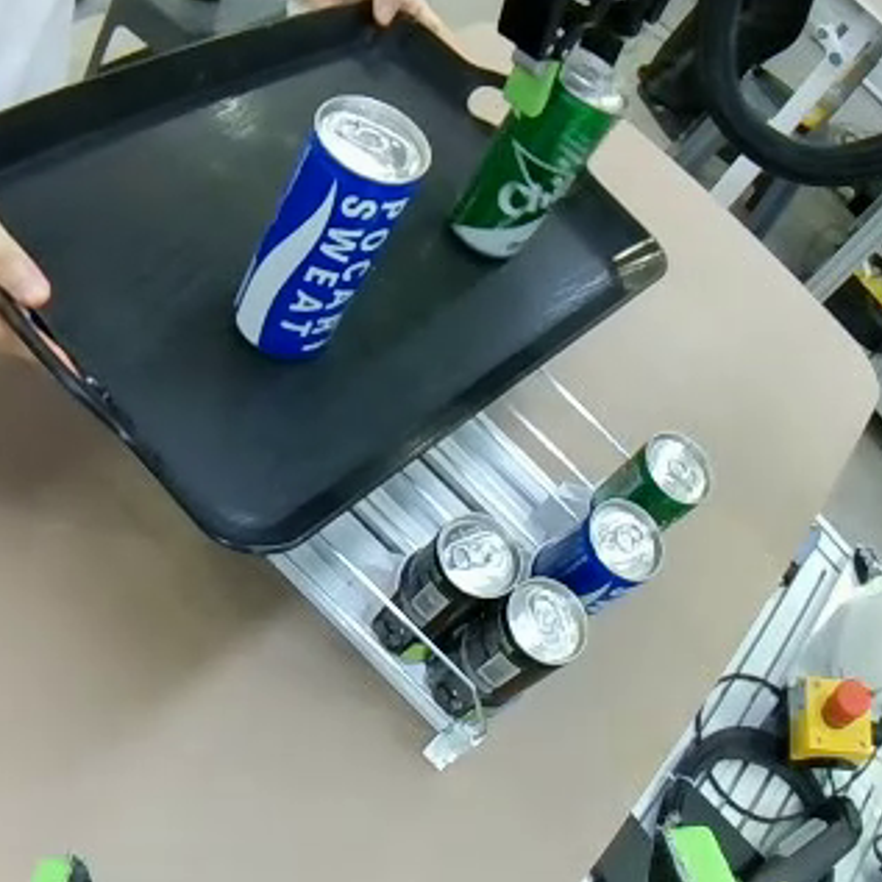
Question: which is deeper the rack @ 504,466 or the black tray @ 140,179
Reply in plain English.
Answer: When the rack @ 504,466 and the black tray @ 140,179 are compared by camera distance, the farther is the rack.

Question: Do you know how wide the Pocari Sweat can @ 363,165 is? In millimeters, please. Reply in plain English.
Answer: The real-world width of the Pocari Sweat can @ 363,165 is close to 52 millimetres.

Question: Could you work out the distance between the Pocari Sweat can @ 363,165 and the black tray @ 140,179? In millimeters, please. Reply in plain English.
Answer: Between the Pocari Sweat can @ 363,165 and the black tray @ 140,179, the distance is 184 millimetres.

